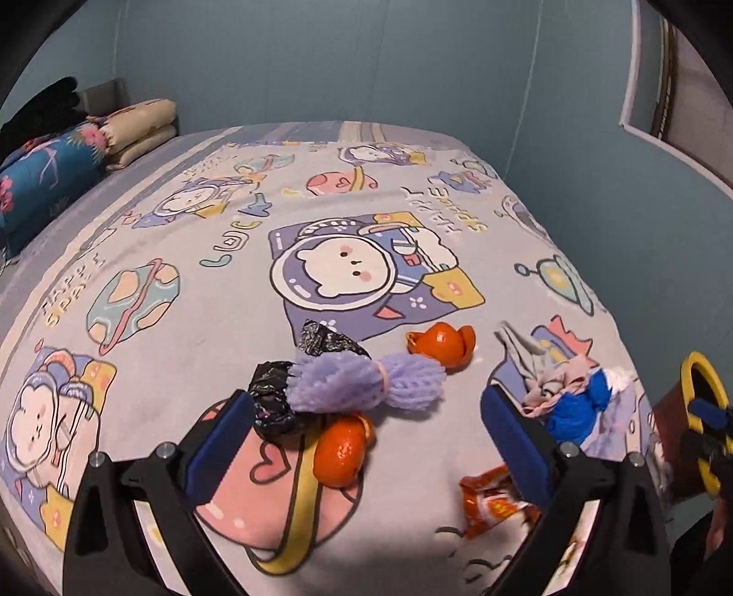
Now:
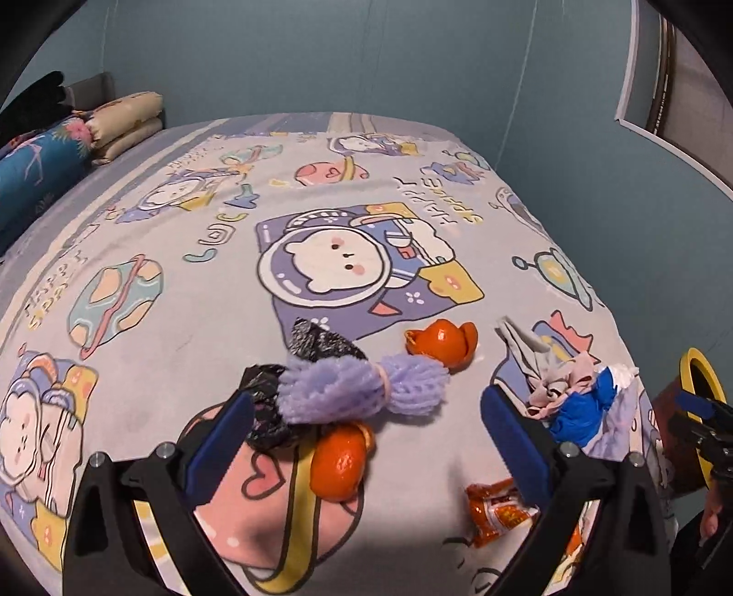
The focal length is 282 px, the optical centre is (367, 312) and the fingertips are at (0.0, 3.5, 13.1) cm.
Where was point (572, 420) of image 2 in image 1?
[565, 419]
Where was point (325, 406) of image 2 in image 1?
[328, 396]
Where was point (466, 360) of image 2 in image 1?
[464, 361]
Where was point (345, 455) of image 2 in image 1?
[345, 443]
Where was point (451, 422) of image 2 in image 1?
[449, 420]
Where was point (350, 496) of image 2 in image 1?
[350, 482]
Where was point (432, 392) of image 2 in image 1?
[428, 388]
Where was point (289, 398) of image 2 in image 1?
[296, 389]
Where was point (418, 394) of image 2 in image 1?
[415, 389]
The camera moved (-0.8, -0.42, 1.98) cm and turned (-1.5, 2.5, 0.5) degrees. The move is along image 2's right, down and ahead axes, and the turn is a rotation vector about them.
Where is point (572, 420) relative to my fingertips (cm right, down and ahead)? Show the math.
Same point in image 1: (565, 419)
Lens distortion: too large to triangulate
Depth by eye ≈ 18.2 cm
Right of the camera ≈ 17.8 cm
Down from the camera ≈ 9.4 cm
From the fingertips = (right, down, depth) − fingertips = (17.8, 9.4, 18.2) − (0.0, 3.5, 13.1) = (17.8, 5.9, 5.1) cm
Between the fingers? no
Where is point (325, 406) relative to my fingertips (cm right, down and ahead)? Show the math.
Same point in image 1: (328, 396)
Lens distortion: small
With the camera's turn undone = (328, 396) rotated by (1.5, -2.5, -0.5) degrees = (316, 389)
Shift in y = 389 − 406 = -17 px
Pixels from centre = 389 − 312 = 77 px
Depth = (focal length × move down − pixels from centre × move ahead) / shift = (282 × (-0.42) − 77 × 1.98) / (-17) = (-118.44 − 152.46) / (-17) = -270.9 / (-17) = 15.9 cm
Right of the camera ≈ -2.4 cm
Down from the camera ≈ 5.6 cm
From the fingertips = (right, down, depth) − fingertips = (-2.4, 5.6, 15.9) − (0.0, 3.5, 13.1) = (-2.4, 2.1, 2.8) cm
Between the fingers? no
